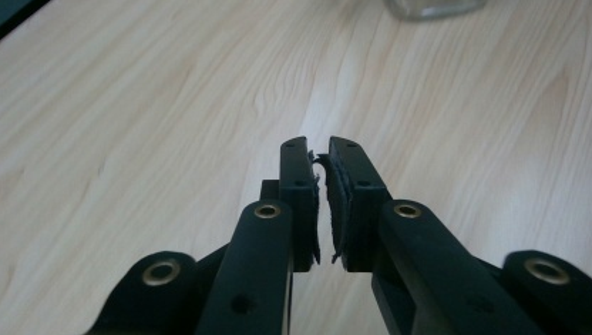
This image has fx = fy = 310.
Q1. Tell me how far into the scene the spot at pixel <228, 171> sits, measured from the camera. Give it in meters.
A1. Its depth is about 0.190 meters.

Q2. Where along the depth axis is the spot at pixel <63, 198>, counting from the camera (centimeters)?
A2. It's about 20.5 centimeters away.

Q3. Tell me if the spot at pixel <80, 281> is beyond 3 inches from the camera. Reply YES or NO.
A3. YES

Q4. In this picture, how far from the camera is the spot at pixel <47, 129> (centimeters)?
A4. That's 24.3 centimeters.

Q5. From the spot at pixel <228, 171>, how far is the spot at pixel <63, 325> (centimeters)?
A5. About 11.9 centimeters, straight-line.

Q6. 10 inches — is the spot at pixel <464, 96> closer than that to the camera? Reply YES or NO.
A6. YES

